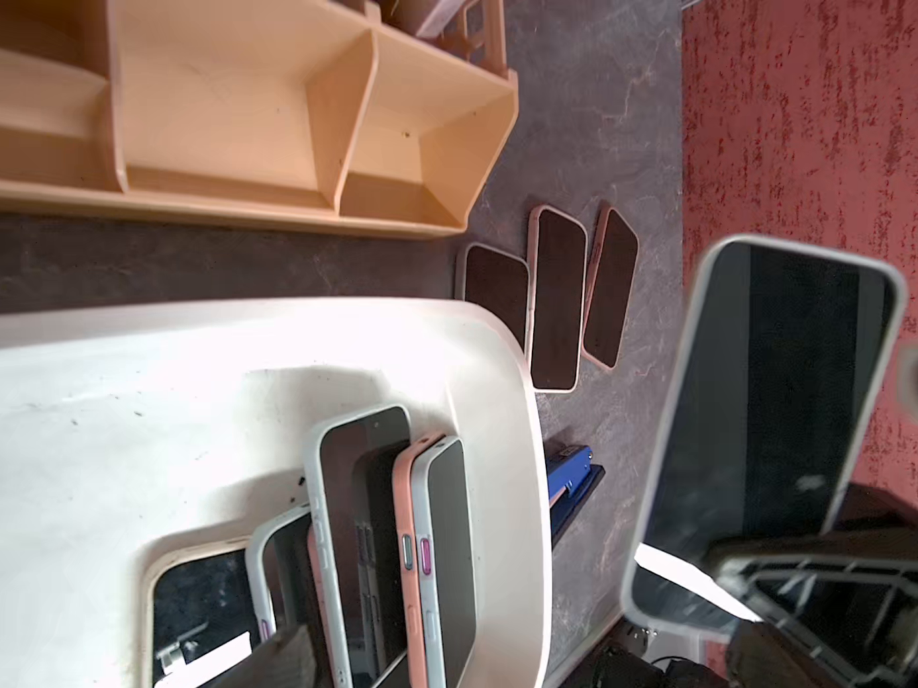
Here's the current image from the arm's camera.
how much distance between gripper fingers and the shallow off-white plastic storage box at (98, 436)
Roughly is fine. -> 0.21 m
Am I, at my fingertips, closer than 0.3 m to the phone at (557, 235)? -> No
